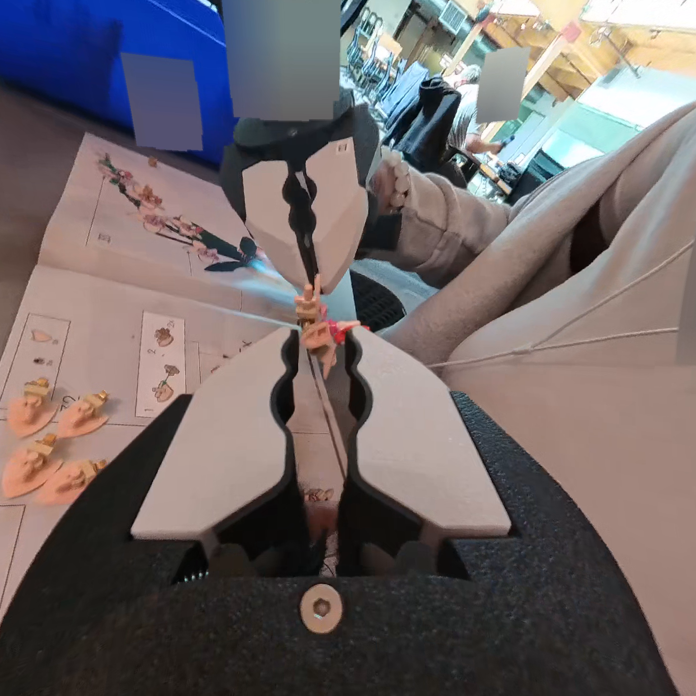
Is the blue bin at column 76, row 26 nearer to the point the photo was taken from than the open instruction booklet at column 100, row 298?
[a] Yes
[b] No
b
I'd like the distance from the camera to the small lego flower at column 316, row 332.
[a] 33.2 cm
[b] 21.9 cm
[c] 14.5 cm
c
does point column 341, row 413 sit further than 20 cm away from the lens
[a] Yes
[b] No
a
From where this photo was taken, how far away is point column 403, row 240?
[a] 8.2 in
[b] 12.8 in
b
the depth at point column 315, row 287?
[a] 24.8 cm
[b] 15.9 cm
b
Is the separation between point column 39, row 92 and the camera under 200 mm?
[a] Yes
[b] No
b
